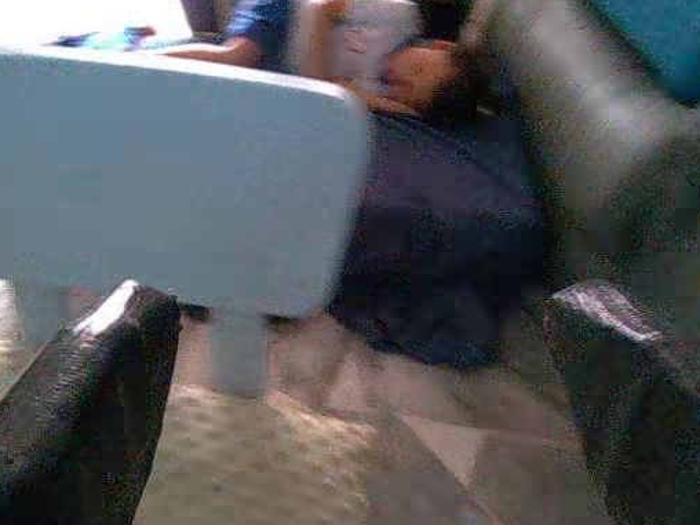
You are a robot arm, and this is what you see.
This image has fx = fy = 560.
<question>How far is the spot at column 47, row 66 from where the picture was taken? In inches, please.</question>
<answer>14.0 in</answer>
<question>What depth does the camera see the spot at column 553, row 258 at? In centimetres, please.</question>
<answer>98.1 cm</answer>
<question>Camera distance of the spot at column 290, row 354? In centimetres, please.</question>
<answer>95.4 cm</answer>
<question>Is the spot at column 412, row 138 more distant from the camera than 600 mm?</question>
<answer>yes</answer>
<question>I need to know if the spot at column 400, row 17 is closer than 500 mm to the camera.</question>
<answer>no</answer>
